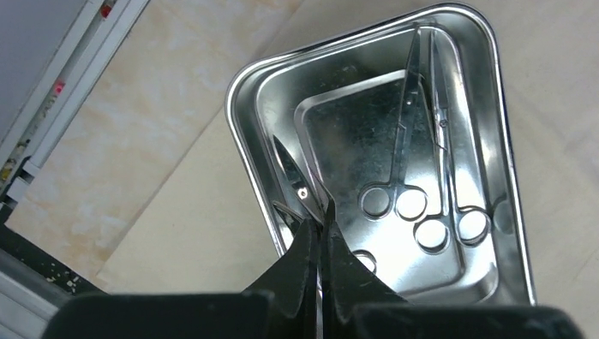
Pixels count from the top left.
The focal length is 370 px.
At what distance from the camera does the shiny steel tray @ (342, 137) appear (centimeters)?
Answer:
26.5 cm, roughly.
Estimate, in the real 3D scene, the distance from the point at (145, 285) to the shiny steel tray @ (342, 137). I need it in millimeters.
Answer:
204 mm
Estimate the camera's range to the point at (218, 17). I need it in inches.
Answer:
Maybe 9.9 in.
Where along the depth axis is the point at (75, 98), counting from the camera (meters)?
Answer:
The depth is 0.277 m.
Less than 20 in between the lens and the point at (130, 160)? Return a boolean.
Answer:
True
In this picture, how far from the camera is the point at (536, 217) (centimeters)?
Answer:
The depth is 26.8 cm.
